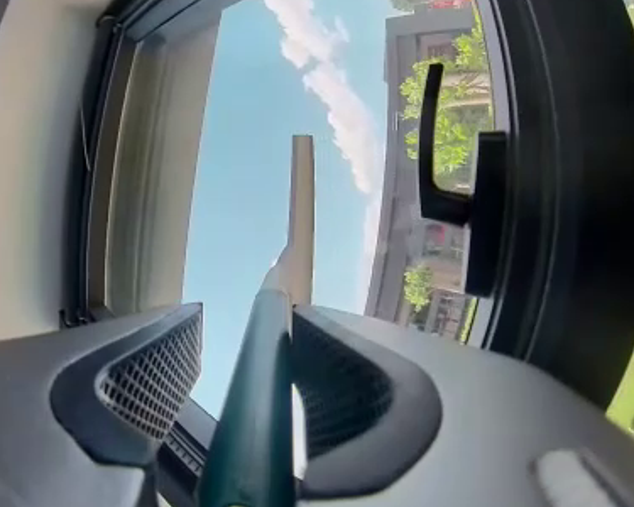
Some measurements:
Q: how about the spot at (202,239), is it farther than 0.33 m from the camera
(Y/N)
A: Y
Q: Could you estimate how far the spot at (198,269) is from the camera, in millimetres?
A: 526 mm
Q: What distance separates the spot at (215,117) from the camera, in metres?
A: 0.418 m
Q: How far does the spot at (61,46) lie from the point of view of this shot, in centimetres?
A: 27.9 cm
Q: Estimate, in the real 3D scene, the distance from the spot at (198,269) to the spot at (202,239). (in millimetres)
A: 71 mm
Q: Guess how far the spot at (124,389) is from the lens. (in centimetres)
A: 5.5 cm
